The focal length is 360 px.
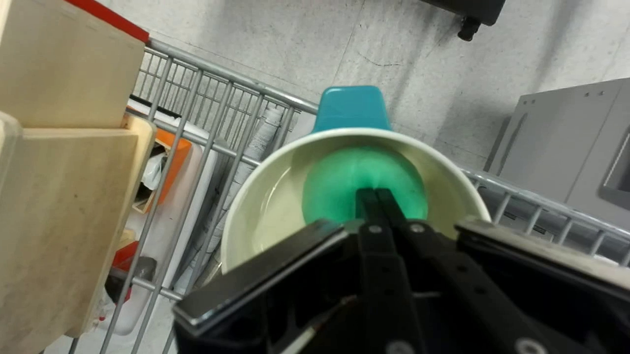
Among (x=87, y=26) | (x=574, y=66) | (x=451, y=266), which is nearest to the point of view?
(x=451, y=266)

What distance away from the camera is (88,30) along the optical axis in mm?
161

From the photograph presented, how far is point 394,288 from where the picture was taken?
91mm

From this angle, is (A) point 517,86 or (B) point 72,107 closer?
(B) point 72,107

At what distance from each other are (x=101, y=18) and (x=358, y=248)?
0.15 metres

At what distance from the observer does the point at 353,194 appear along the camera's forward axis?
174mm

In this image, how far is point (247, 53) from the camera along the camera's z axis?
2.986 feet

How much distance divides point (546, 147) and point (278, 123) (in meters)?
0.52

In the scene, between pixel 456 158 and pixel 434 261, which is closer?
pixel 434 261

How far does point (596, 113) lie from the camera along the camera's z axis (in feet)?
1.87

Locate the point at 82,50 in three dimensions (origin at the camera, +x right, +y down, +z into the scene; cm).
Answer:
(-10.4, -5.7, 16.2)

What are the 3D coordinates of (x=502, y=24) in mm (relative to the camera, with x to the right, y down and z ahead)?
(460, -371, 880)

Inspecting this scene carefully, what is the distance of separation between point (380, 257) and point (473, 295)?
0.03 metres

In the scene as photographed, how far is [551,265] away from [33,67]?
0.19 metres

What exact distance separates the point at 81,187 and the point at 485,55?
94.1 cm

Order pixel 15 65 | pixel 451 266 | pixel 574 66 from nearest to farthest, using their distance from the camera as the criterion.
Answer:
1. pixel 451 266
2. pixel 15 65
3. pixel 574 66

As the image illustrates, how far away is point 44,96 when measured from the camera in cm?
15.0

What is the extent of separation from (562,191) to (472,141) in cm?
34.9

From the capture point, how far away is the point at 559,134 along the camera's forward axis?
2.112 ft

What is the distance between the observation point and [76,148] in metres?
0.16

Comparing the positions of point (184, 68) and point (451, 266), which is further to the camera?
point (184, 68)

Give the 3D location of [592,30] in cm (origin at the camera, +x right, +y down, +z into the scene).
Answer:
(67.4, -35.5, 87.5)

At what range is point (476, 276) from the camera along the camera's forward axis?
0.09 meters
